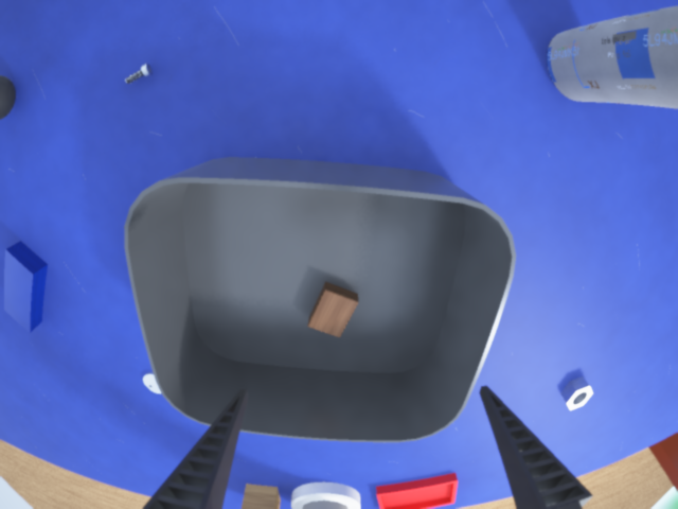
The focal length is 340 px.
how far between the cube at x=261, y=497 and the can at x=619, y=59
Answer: approx 52.6 cm
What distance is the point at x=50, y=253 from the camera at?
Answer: About 24.2 cm from the camera.
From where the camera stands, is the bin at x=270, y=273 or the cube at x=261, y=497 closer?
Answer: Should be the bin.
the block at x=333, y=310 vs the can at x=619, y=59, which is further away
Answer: Probably the block.
